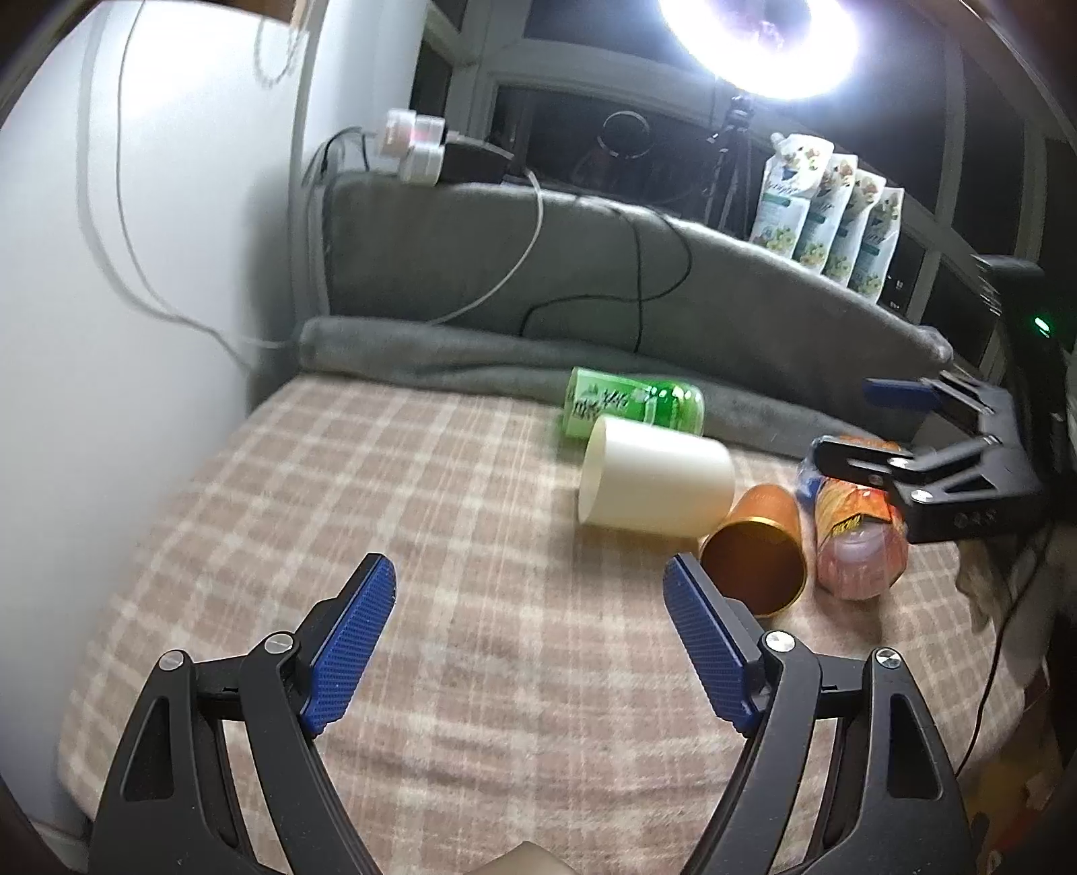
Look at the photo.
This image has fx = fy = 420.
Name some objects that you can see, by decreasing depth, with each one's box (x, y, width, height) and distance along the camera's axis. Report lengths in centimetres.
1. white refill pouch: [793, 154, 65, 120]; 42.4 cm
2. white refill pouch: [750, 134, 84, 124]; 40.4 cm
3. gray fabric cushion: [300, 317, 562, 142]; 37.1 cm
4. gray fabric cushion: [323, 172, 629, 268]; 37.1 cm
5. black tripod: [693, 92, 62, 148]; 35.3 cm
6. green bottle: [562, 368, 142, 71]; 32.5 cm
7. orange metallic cup: [699, 484, 108, 134]; 25.2 cm
8. white refill pouch: [578, 415, 156, 123]; 24.1 cm

